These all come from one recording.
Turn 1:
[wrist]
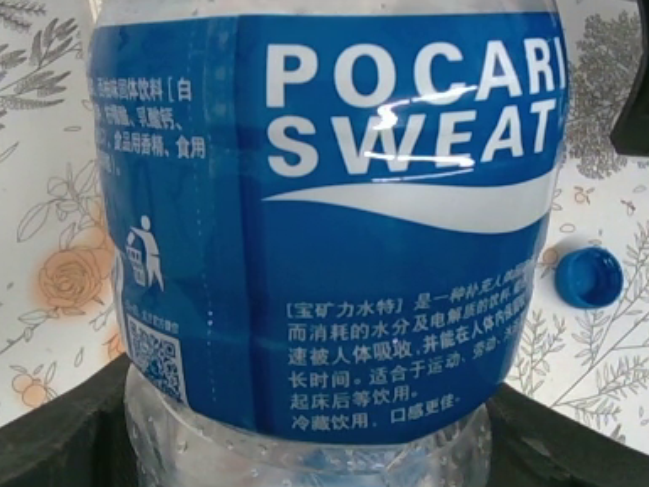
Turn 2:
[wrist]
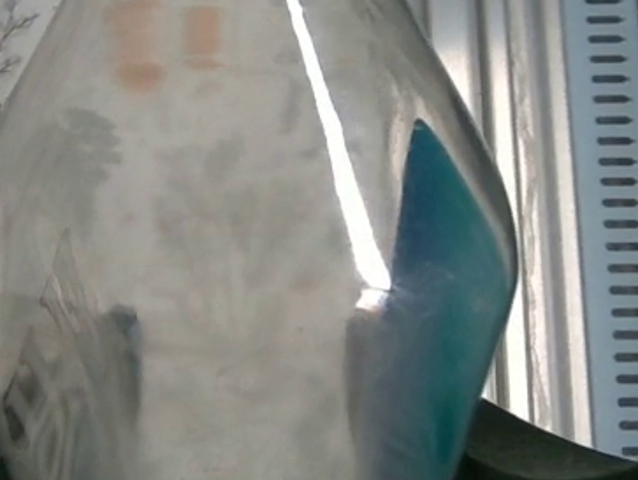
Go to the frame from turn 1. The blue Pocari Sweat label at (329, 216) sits 6.6 cm from the camera.
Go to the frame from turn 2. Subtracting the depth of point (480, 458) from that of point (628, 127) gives 30.4 cm.
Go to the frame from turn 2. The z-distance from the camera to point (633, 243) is 36.9 cm.
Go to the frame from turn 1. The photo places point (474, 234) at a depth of 7.2 cm.
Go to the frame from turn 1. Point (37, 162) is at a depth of 29.4 cm.
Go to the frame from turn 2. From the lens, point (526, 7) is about 38.5 cm away.
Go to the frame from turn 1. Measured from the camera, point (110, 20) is 7.5 cm away.
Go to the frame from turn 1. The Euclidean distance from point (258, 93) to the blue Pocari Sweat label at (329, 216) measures 1.4 cm.
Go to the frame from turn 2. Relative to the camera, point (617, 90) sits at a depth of 38.1 cm.
